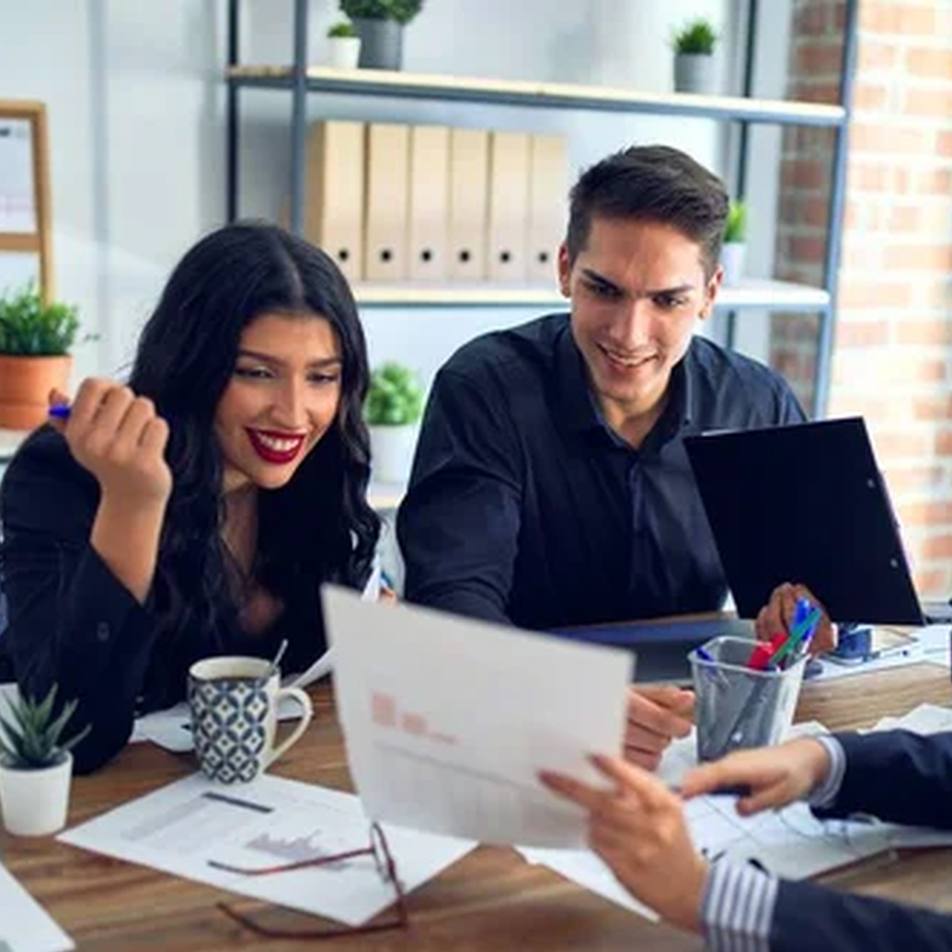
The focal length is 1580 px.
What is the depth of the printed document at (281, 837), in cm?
122.5
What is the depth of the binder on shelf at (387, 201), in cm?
312.5
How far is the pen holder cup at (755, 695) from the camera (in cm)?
143.9
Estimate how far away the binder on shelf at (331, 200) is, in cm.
307.0
